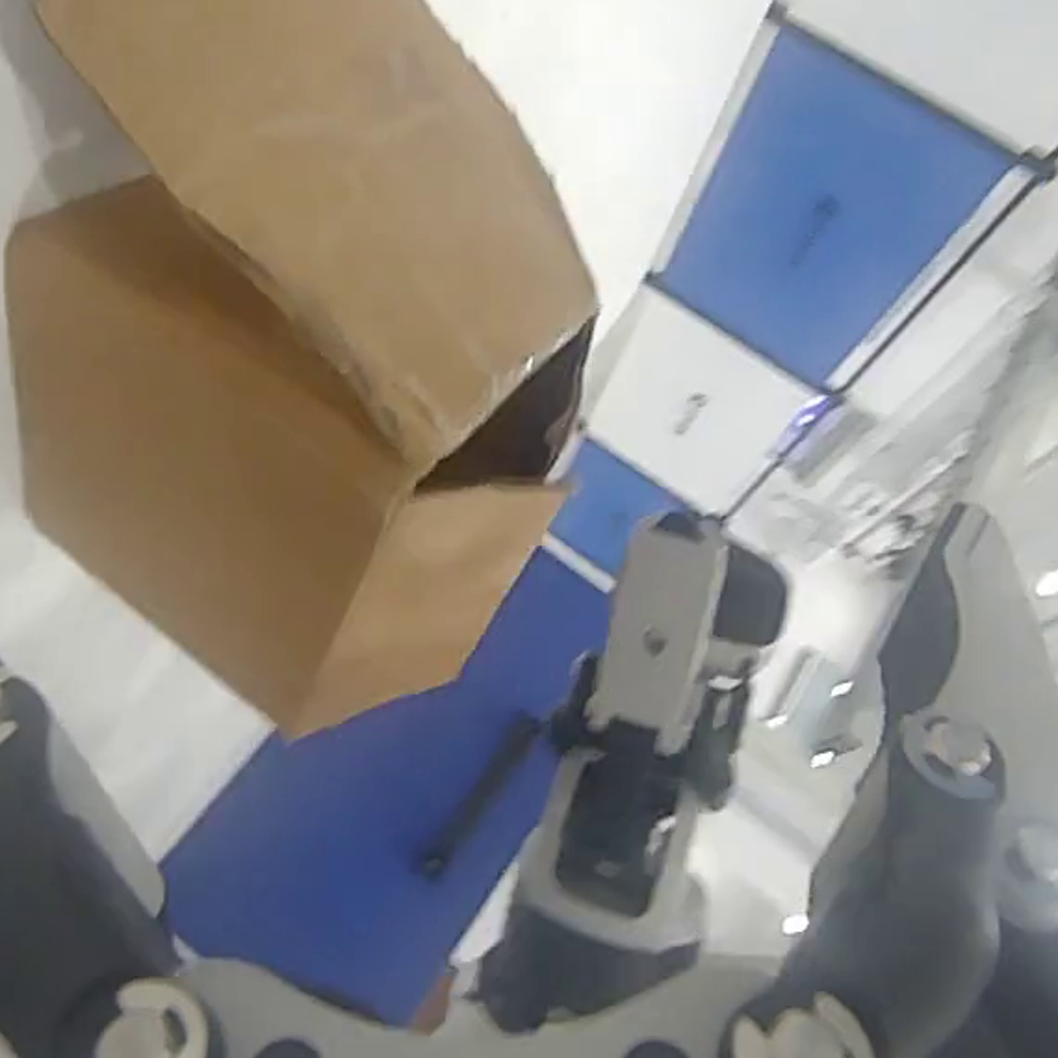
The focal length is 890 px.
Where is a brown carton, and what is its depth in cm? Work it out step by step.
Location: (301, 359)
Endpoints: (8, 270), (585, 270)
Apparent size = 585 - 8 = 577 px
Real size ~ 10.1 cm
Depth = focal length * real size / apparent size = 890 * 10.1 / 577 = 15.6 cm
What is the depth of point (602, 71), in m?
0.35
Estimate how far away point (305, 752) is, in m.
0.62
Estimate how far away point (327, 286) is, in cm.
13.0
